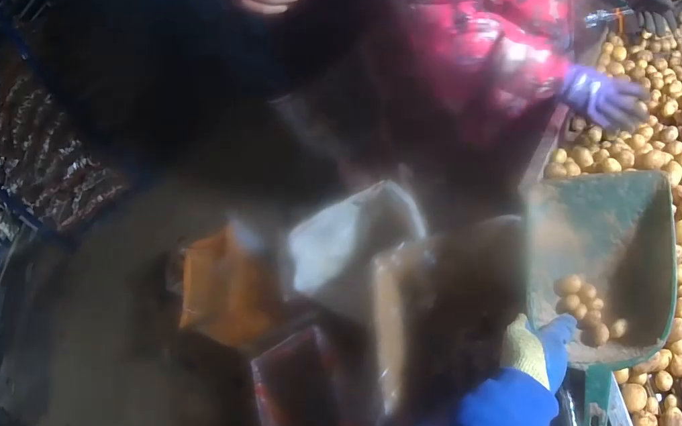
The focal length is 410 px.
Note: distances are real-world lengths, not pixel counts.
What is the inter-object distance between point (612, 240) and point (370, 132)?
3.035 feet

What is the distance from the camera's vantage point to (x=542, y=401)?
0.360 m

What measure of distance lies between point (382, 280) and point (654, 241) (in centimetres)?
40.9

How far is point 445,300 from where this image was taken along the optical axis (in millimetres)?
681

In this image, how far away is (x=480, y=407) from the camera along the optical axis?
357mm

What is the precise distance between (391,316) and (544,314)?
0.871 ft

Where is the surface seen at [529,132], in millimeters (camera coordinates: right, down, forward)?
(437, -194, 890)

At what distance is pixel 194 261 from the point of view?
1.182 m

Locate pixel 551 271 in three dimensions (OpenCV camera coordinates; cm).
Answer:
(26.1, 7.5, 46.6)

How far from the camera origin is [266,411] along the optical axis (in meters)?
0.781

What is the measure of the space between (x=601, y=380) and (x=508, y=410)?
11.8cm

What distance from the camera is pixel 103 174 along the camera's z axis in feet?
8.814

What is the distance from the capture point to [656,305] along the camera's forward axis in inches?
13.88

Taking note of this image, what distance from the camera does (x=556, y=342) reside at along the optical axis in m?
0.382

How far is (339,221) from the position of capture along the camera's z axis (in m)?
0.933

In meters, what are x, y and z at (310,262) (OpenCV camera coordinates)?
(-0.068, 0.105, 0.900)
